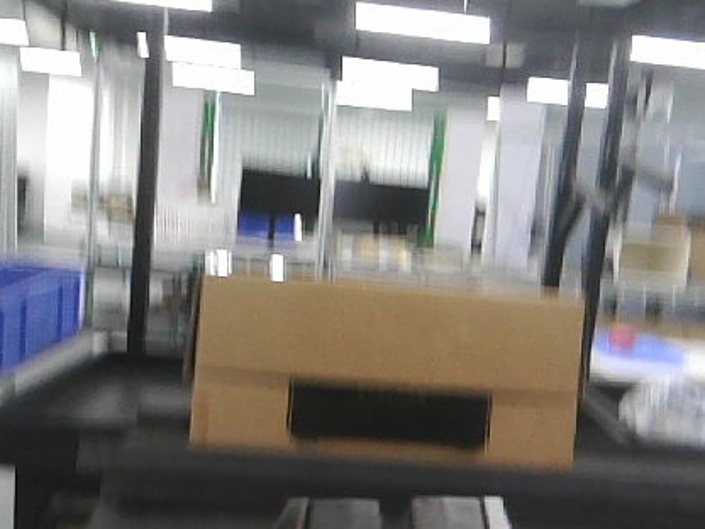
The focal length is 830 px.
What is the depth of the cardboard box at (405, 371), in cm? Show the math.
Physical size ~ 44.4 cm
Endpoints: (197, 359), (576, 382)
Size in the image = sqrt((576 - 197)**2 + (382 - 359)**2) = 380 px
Depth = focal length * physical size / size in the image = 830 * 44.4 / 380 = 97.0 cm
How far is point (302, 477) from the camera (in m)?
0.951
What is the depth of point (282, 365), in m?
0.957
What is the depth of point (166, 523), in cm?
91.6
